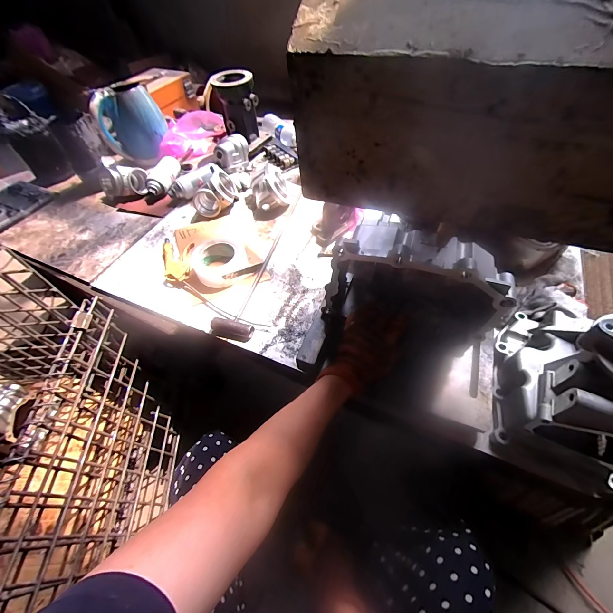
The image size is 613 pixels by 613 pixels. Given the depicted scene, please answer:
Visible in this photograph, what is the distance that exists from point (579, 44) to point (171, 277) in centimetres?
68.1

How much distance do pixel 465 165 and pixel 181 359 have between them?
850mm

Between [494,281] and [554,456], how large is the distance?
0.909ft

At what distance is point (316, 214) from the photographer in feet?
2.516

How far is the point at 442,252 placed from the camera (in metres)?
0.376

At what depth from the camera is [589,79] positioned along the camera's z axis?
144 millimetres

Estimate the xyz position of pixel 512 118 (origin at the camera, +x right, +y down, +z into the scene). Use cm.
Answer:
(11.8, -10.8, 16.8)

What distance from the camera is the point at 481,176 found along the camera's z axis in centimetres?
20.2

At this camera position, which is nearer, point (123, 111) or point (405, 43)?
point (405, 43)

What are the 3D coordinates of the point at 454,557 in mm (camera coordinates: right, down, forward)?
(197, 334, 389)

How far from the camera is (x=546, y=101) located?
0.156 metres

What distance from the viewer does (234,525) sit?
0.810 feet

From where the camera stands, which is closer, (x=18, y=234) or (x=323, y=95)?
(x=323, y=95)

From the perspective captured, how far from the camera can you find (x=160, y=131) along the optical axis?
988 millimetres

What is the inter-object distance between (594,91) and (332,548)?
0.600 meters

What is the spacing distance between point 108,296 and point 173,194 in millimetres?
368

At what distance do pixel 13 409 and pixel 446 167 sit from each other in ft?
3.289

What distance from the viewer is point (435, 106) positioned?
17.7cm

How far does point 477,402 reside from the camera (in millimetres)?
448

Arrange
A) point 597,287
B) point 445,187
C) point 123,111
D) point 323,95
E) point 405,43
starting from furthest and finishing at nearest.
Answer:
1. point 123,111
2. point 597,287
3. point 445,187
4. point 323,95
5. point 405,43

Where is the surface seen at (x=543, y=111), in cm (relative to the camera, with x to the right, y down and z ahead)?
(13.0, -10.7, 16.0)

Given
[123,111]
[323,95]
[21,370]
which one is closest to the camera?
[323,95]

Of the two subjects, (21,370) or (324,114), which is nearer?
(324,114)
